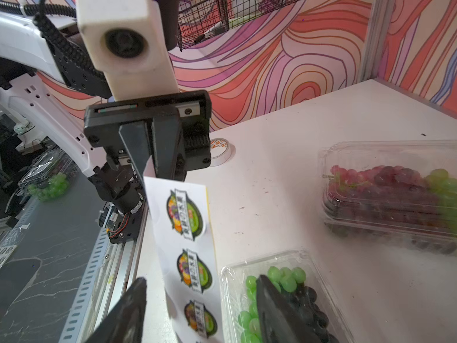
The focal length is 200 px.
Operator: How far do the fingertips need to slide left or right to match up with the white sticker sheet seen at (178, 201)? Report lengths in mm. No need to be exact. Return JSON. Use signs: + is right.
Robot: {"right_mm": -10}
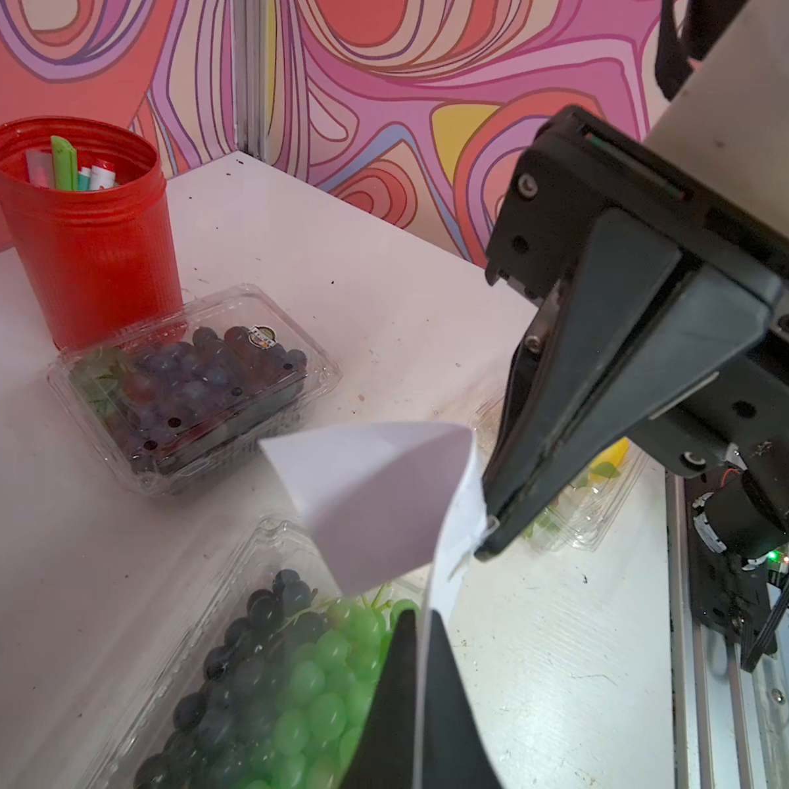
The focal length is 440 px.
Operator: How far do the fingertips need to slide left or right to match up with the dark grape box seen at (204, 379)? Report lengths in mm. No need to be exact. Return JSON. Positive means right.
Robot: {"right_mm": -154}
